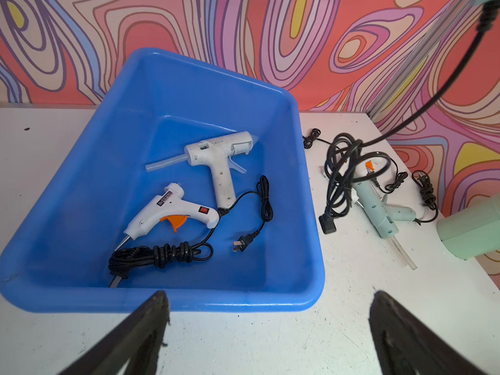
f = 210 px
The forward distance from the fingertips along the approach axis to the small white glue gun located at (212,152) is 32.9 centimetres.
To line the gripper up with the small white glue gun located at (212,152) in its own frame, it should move 11.0 centimetres to the left and 4.6 centimetres down.
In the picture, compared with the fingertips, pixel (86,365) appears lower.
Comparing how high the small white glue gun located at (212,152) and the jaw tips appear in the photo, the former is higher.
